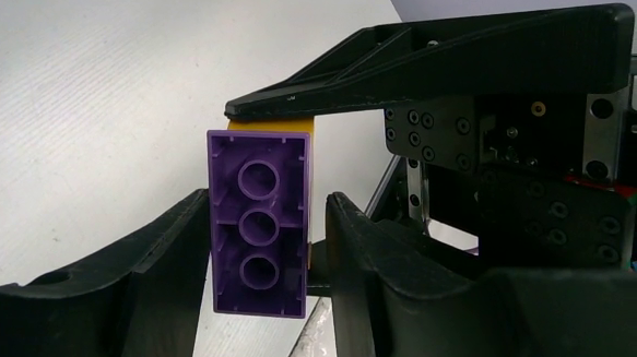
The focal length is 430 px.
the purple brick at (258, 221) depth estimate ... 14 centimetres
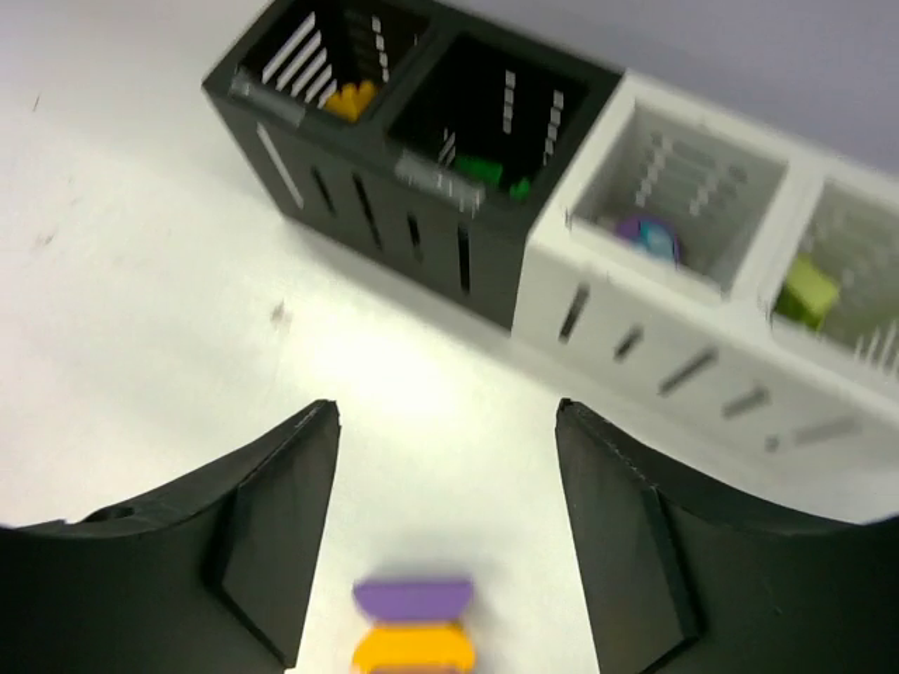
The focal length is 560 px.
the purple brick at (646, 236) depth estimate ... 32 centimetres
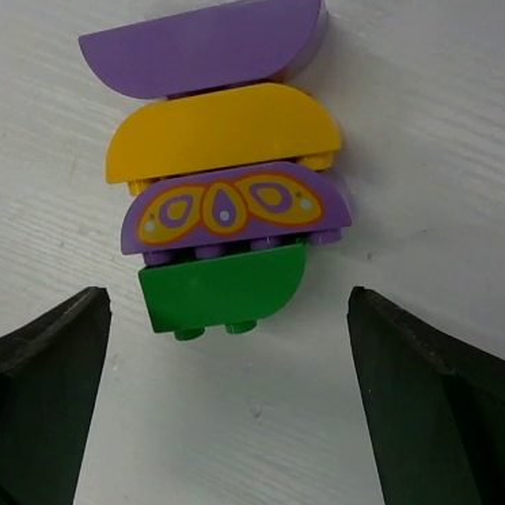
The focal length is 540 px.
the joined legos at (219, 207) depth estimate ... 14 centimetres
